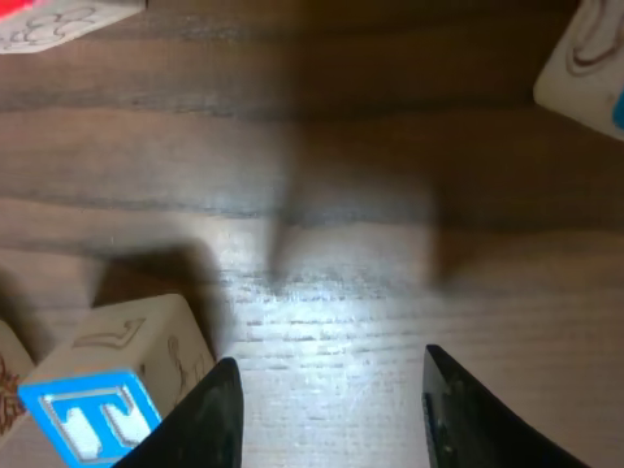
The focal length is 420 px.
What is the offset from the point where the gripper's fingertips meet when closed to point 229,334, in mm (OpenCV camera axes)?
(-25, -5, 27)

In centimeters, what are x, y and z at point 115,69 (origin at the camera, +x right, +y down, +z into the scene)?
(-4.3, -3.6, 9.3)

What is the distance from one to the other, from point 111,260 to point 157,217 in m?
0.020

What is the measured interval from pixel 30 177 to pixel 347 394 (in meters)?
0.105

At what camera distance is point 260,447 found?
0.461ft

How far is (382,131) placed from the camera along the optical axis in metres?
0.094

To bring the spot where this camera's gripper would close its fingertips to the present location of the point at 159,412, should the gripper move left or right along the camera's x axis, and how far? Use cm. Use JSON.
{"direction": "left", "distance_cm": 3.6}

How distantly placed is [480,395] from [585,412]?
82mm

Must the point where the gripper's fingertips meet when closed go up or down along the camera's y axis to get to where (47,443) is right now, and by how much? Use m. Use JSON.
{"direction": "down", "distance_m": 0.039}

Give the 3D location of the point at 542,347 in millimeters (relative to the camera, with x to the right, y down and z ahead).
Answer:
(64, 32, 116)

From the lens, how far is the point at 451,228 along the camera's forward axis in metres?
0.103

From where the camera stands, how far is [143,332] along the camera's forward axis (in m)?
0.101

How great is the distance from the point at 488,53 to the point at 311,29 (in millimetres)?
37

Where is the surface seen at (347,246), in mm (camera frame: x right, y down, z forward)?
(9, 3, 107)

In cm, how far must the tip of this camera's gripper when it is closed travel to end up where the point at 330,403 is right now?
4.0

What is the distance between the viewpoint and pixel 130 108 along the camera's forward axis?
0.096 meters

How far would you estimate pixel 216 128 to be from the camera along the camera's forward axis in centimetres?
9.7

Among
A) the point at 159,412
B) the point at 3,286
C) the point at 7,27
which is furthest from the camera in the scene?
the point at 3,286

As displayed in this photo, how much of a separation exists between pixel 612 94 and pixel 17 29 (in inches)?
3.78

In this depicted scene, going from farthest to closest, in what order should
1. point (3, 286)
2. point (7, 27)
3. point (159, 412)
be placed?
point (3, 286)
point (159, 412)
point (7, 27)

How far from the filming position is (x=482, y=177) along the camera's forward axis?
3.82 inches

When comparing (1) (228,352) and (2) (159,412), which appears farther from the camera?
(1) (228,352)

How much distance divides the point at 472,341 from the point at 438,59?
7.5 centimetres

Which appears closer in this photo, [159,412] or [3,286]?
[159,412]

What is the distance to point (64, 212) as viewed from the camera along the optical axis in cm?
10.9

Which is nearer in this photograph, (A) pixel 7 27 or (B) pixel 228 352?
(A) pixel 7 27

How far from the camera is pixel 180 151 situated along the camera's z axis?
0.100 meters
